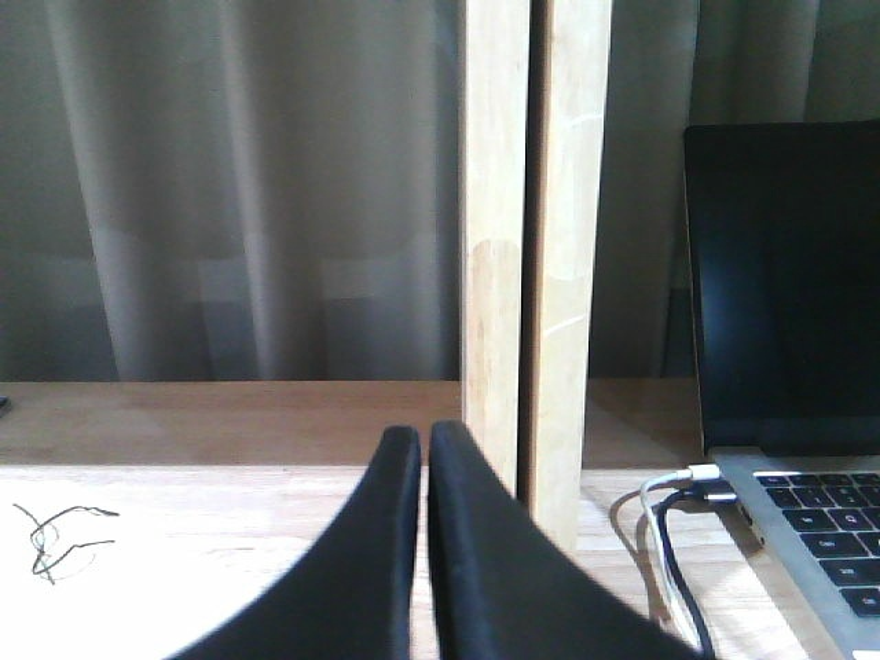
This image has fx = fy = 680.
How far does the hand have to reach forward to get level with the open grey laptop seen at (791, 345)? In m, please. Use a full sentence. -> In the pointing direction, the distance still to close between the jaws and the open grey laptop seen at (791, 345) is 0.302m.
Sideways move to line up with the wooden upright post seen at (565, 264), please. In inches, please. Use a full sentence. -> The arm's lateral step to align the jaws with the wooden upright post seen at (565, 264) is 2.1in right.
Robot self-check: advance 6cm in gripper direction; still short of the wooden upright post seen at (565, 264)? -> Yes
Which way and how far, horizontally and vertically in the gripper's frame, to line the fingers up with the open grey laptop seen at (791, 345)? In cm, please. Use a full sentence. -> To center the open grey laptop seen at (791, 345) on the tool axis, the gripper moves 24.4cm right and 12.0cm down.
